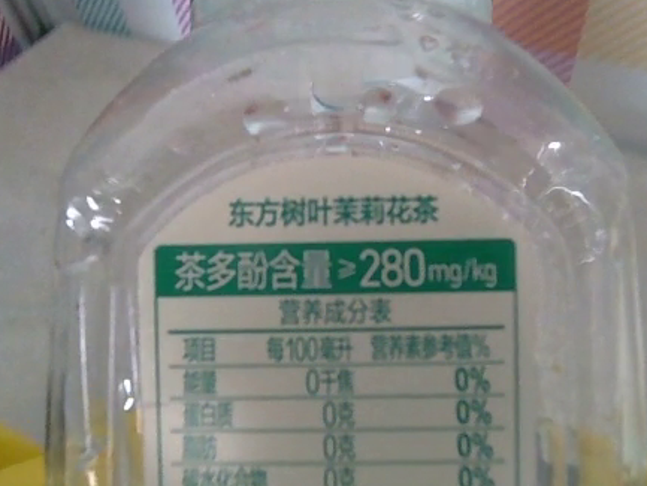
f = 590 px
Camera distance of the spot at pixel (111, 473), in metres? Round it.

Approximately 0.07 m.

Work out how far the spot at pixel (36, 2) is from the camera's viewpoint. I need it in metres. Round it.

Close to 0.77 m.

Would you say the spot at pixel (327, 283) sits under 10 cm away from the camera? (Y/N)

Y

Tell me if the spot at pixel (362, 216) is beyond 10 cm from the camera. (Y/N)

N

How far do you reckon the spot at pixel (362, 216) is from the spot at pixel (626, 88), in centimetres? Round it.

Close to 50 cm.

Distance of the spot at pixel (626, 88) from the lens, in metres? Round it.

0.48 m, roughly.

